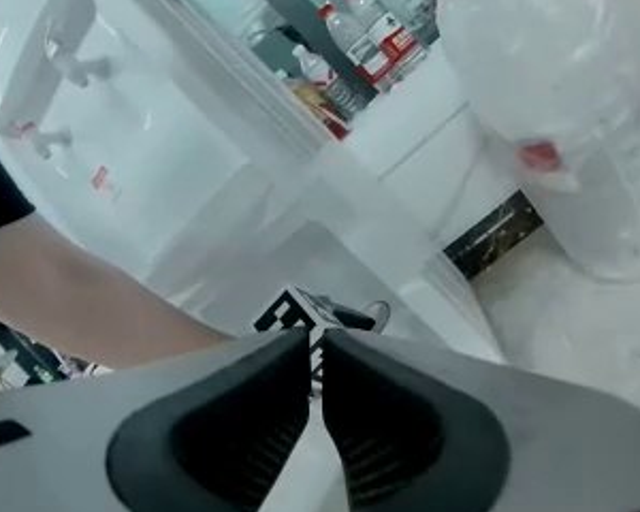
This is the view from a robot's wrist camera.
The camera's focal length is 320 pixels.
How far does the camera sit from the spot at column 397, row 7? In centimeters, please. 99.4 cm
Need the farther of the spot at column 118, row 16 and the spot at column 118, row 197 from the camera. The spot at column 118, row 197
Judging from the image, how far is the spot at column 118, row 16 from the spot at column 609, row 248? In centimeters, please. 64.3 cm
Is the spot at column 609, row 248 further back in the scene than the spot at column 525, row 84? Yes
